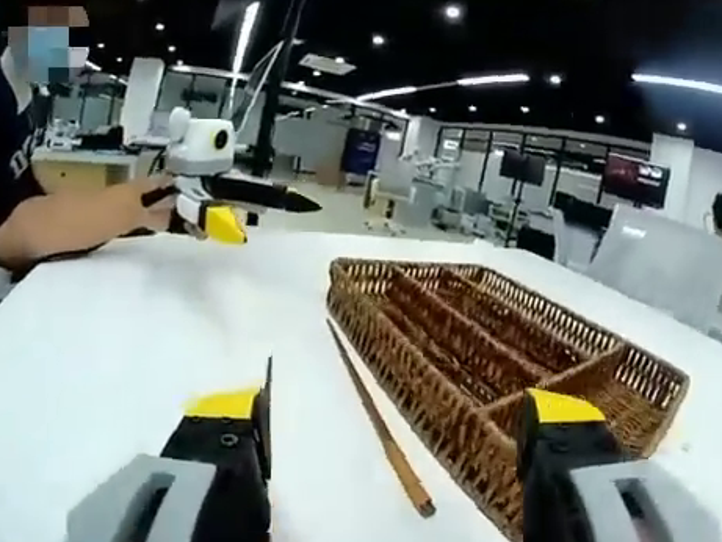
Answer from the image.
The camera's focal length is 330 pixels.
The camera is separated from the spot at pixel (329,469) by 7.2 inches.
The camera is separated from the spot at pixel (536,448) by 2.9 inches.
The camera is separated from the spot at pixel (188,130) by 12.2 inches.
The camera is separated from the spot at pixel (213,249) by 18.8 inches.
The camera is separated from the spot at pixel (179,442) by 2.9 inches.
The camera is separated from the spot at pixel (339,429) by 8.6 inches.
Measured in 3D, the distance from the spot at pixel (188,130) to the spot at pixel (339,299) is 9.9 inches.
The direct distance between the spot at pixel (536,448) and the spot at pixel (213,249) works out to 19.5 inches.
